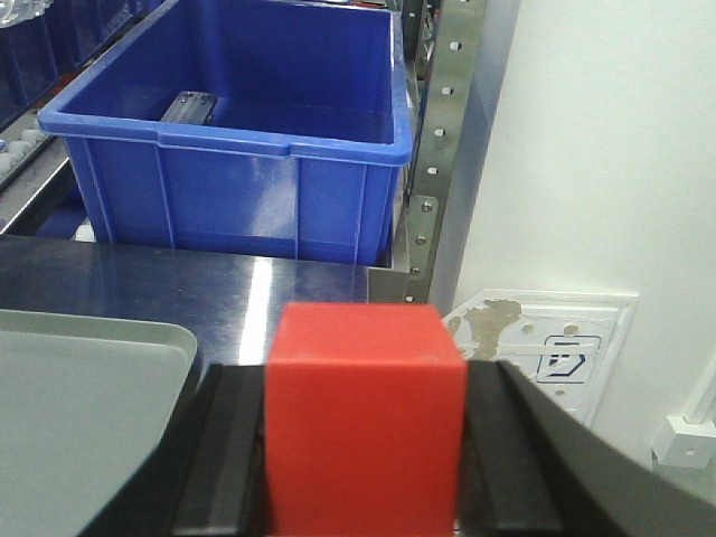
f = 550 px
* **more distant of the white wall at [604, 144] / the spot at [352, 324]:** white wall at [604, 144]
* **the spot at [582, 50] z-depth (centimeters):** 71.1
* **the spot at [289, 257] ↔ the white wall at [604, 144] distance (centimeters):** 47.2
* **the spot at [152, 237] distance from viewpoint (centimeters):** 60.3
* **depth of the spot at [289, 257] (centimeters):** 61.1
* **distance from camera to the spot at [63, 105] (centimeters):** 53.2
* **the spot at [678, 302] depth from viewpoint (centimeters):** 91.3
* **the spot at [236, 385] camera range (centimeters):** 10.1
